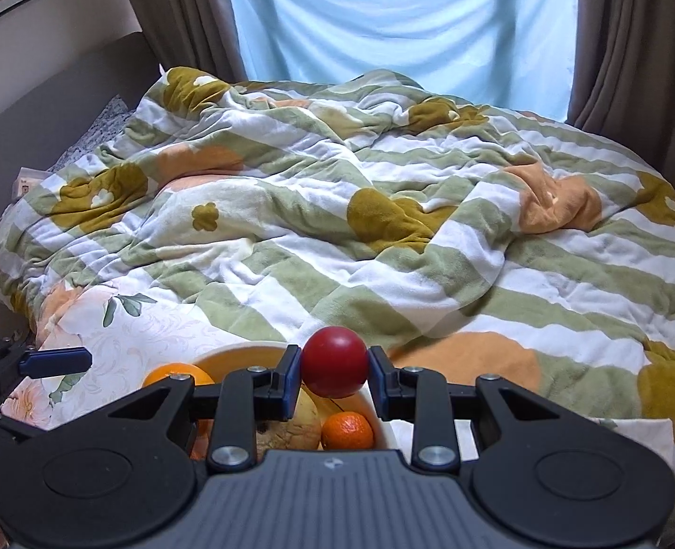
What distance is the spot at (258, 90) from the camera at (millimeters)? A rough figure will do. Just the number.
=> 1061
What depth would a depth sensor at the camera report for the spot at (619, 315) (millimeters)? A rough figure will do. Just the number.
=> 418
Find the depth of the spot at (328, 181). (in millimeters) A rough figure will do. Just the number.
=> 656
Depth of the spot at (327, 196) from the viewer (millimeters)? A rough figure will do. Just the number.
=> 620
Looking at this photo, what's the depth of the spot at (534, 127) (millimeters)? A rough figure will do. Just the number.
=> 782
